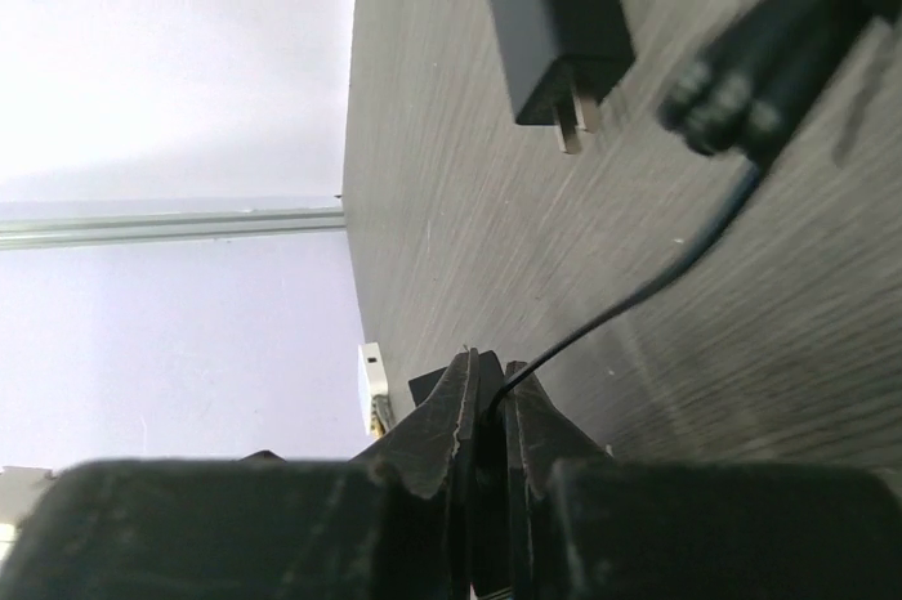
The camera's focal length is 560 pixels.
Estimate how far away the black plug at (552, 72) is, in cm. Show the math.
Actual span ≈ 3.8 cm
Edge pixels: (506, 82), (634, 55)
Apparent span = sqrt((634 - 506)^2 + (82 - 55)^2) = 131 px
Depth = focal length * actual span / apparent span = 560 * 3.8 / 131 = 16.2 cm
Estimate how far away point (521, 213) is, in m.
0.239
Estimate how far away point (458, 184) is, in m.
0.317
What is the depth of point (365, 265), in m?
0.701
